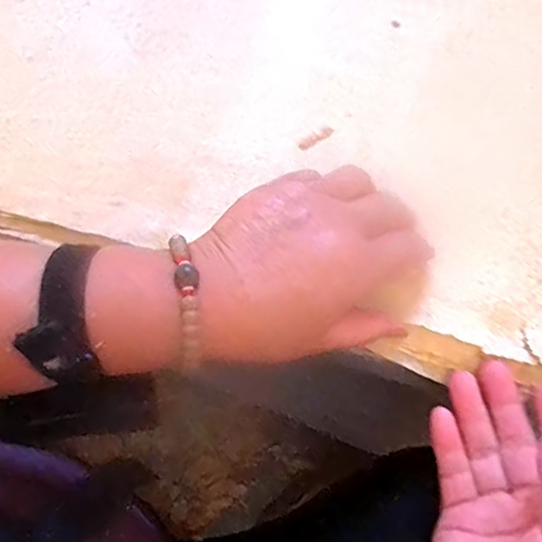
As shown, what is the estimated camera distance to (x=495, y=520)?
1.056 ft

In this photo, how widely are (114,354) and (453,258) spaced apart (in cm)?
22.2

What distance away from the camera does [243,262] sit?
0.953 ft

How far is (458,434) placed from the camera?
1.112 ft

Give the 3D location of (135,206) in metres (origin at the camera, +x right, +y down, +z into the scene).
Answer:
(-0.090, -0.043, 0.362)

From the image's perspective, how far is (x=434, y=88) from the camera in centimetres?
40.0

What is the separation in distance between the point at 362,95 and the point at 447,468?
0.243m

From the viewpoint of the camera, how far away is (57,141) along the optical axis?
368 mm

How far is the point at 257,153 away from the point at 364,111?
0.264ft

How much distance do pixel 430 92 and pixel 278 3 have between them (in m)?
0.125

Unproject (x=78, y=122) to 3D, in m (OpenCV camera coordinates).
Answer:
(-0.133, -0.102, 0.373)

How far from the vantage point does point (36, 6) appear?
0.385 m

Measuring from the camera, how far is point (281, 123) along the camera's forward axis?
38.6 cm

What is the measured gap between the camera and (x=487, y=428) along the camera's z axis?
343mm

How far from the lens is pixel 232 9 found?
1.312 feet

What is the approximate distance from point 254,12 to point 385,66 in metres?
0.101

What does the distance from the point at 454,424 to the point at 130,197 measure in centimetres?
23.9

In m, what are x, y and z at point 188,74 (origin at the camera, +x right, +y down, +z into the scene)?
(-0.060, -0.138, 0.389)
